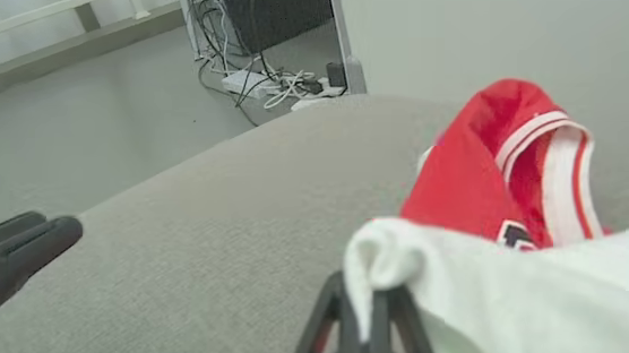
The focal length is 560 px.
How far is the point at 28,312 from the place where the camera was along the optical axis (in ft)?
1.113

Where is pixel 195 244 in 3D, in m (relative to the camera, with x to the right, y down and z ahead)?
(-0.076, 0.044, 0.360)

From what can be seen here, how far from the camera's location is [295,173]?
42.4cm

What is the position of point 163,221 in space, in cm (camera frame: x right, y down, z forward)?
(-10.6, 3.2, 40.1)

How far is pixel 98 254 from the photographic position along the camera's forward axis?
38.1 centimetres

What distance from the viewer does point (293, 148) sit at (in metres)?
0.473

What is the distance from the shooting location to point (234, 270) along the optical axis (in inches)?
12.67

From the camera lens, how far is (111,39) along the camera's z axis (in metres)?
2.328

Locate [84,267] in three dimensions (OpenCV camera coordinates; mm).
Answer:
(-149, 60, 369)

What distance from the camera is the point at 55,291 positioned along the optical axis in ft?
1.158

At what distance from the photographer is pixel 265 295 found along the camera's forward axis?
11.52 inches

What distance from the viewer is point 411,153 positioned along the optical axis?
0.421m
